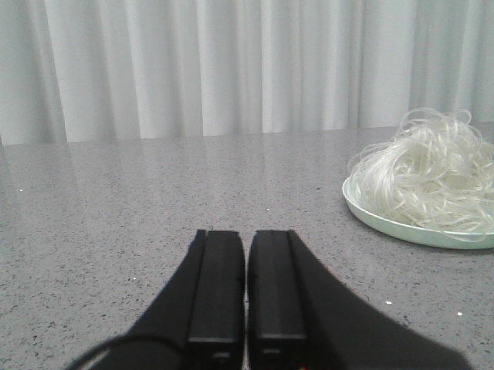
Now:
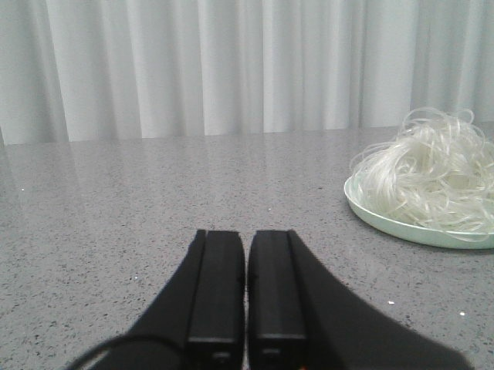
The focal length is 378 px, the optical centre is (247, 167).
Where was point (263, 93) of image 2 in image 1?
[262, 94]
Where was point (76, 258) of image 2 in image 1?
[74, 259]
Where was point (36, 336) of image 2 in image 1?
[35, 337]
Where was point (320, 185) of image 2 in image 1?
[319, 185]
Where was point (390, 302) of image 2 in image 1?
[388, 302]
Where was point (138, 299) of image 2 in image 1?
[137, 300]
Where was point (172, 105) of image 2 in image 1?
[171, 106]
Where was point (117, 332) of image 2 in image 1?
[116, 333]
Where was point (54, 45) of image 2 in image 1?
[53, 46]
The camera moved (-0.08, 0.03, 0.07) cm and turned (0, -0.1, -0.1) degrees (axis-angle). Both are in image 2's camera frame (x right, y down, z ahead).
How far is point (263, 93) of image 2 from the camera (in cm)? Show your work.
Same point in image 1: (262, 94)
Lens distortion: small
Corrected for the turn = (262, 94) rotated by (0, 0.1, 0.1) degrees = (263, 94)
Shift in y = 94 - 93 = 1 px, too small to triangulate
Depth by eye ≈ 77.7 cm
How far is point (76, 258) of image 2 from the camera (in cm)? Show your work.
Same point in image 1: (74, 259)
Lens distortion: small
Corrected for the turn = (74, 259) rotated by (0, 0.1, 0.1) degrees = (75, 259)
Shift in x = 75 - 76 = -1 px, too small to triangulate
Depth by eye ≈ 34.1 cm
